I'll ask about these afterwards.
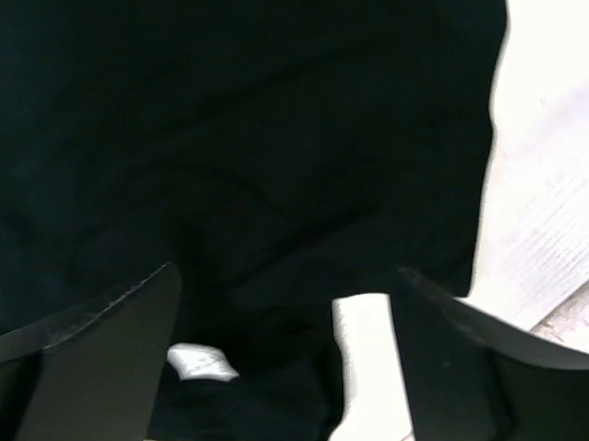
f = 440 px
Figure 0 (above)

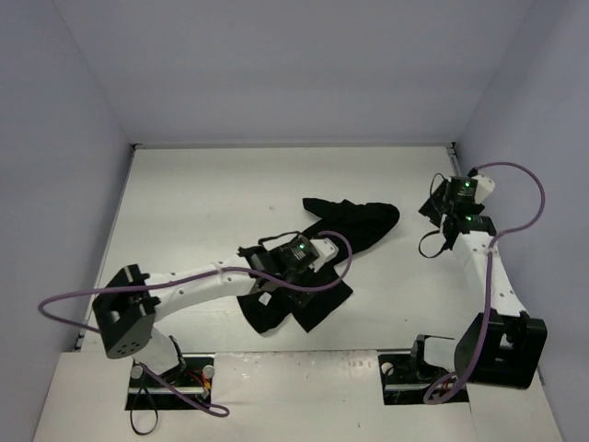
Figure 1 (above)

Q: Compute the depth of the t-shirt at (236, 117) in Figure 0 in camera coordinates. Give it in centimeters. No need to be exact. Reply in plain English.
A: By my estimate, the t-shirt at (236, 117) in Figure 0 is 21cm from the camera.
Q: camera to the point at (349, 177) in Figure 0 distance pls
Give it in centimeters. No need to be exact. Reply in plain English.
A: Seen from the camera, the point at (349, 177) in Figure 0 lies at a depth of 22cm.
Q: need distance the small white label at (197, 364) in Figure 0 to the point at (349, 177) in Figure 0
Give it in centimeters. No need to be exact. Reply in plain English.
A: The vector from the small white label at (197, 364) in Figure 0 to the point at (349, 177) in Figure 0 has a length of 14cm.
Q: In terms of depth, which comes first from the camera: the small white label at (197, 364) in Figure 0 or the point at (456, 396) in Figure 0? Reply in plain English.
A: Of the small white label at (197, 364) in Figure 0 and the point at (456, 396) in Figure 0, the camera is closer to the point at (456, 396) in Figure 0.
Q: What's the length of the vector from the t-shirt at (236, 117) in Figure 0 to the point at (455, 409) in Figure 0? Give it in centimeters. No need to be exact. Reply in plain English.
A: In the real scene, the t-shirt at (236, 117) in Figure 0 and the point at (455, 409) in Figure 0 are separated by 16cm, point to point.
